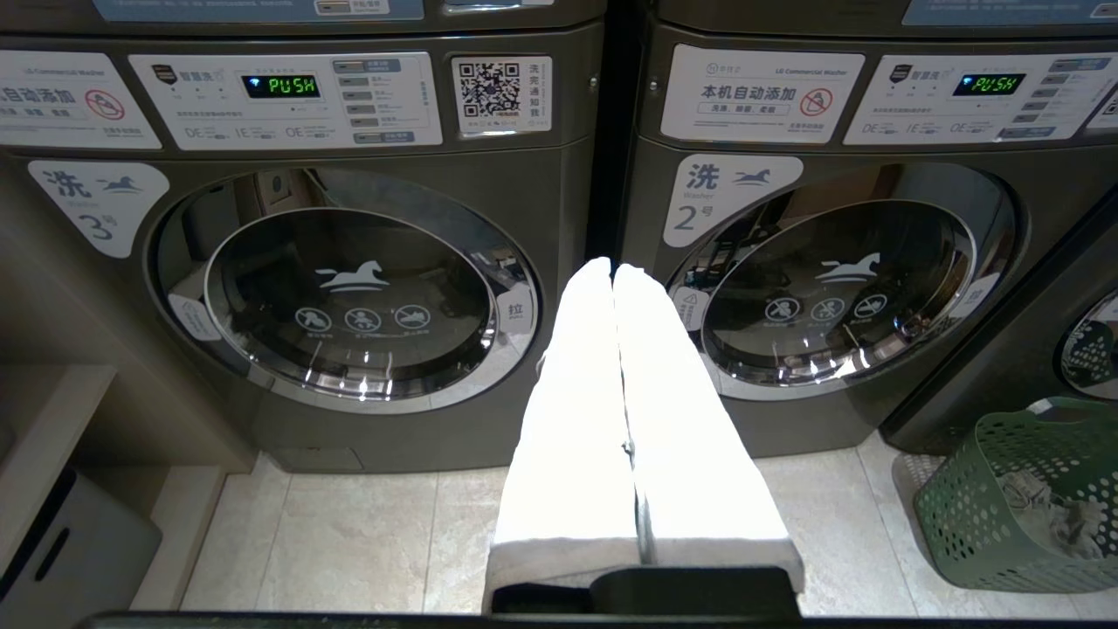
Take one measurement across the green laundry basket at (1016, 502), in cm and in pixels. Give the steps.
Actual size ≈ 35.8 cm
Endpoints: (1016, 412), (1016, 590)
Size in the image = 590 - 412 = 178 px
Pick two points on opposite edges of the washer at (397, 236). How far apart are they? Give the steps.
Actual size ≈ 68.2 cm
Endpoints: (72, 236), (583, 236)
Size in the image = 583 - 72 = 511 px
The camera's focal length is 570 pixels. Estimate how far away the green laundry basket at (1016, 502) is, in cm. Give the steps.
Distance from the camera = focal length × actual size / size in the image = 570 × 35.8 / 178 = 114.6 cm
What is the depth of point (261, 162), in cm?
64.6
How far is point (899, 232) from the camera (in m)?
0.816
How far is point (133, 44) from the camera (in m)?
0.539
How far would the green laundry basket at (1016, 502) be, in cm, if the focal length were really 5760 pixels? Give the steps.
Distance from the camera = focal length × actual size / size in the image = 5760 × 35.8 / 178 = 1158.5 cm
